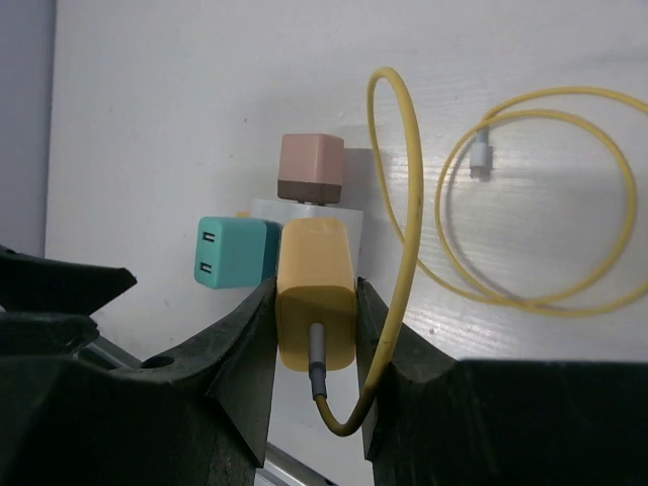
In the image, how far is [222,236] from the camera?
22.1cm

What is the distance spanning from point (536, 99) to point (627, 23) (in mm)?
50

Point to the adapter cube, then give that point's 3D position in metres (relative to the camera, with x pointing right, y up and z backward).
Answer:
[316,268], at (-0.005, -0.009, -0.135)

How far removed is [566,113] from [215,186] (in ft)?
0.987

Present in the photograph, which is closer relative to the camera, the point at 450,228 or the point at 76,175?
the point at 450,228

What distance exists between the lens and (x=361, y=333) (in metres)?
0.094

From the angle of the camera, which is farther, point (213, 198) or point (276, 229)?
point (213, 198)

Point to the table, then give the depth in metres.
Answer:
(152, 101), 0.464 metres

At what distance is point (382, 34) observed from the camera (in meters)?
0.278

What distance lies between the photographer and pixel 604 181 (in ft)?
0.655

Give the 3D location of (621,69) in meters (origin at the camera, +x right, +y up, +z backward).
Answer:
(0.144, 0.085, -0.196)

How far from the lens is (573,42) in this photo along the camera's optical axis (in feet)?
0.683

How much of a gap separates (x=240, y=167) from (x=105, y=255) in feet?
0.962

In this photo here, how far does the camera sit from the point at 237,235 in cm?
22.7

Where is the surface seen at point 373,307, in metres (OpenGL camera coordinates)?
(0.012, -0.019, -0.114)

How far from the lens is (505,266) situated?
0.228 metres

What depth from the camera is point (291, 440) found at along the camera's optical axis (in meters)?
0.330

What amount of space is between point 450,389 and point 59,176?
76.6 cm

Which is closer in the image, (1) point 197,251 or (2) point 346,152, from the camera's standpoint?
(1) point 197,251
